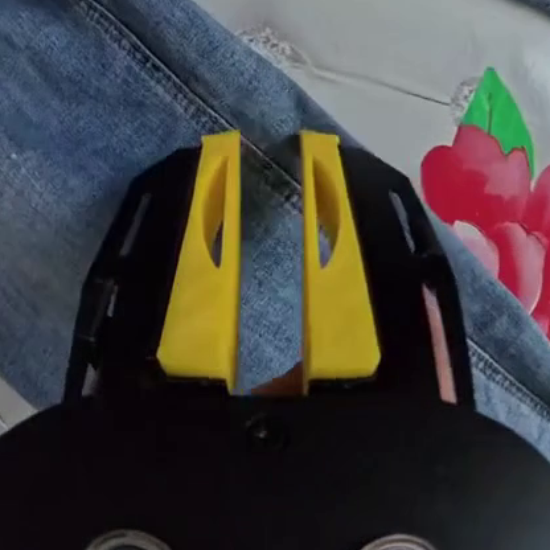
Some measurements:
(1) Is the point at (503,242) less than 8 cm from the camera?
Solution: Nope
